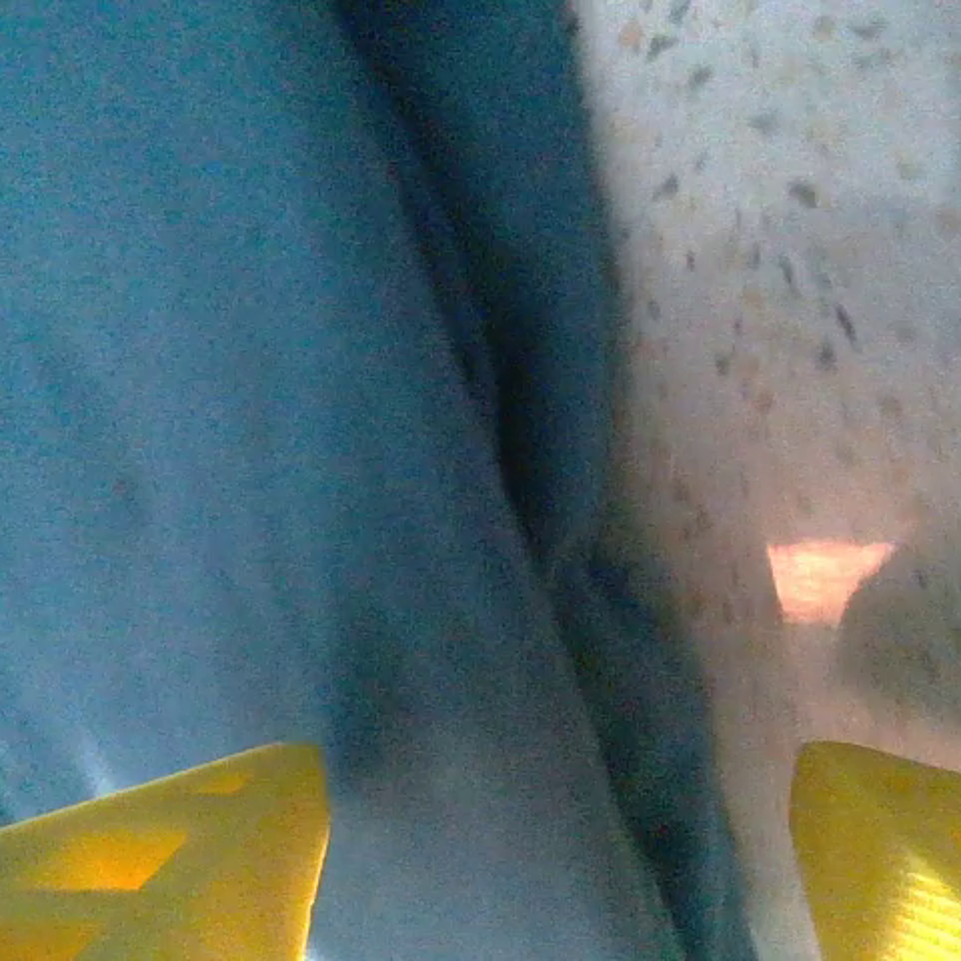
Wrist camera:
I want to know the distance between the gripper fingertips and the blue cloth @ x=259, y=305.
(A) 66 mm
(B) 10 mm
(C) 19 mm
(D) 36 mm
(A)
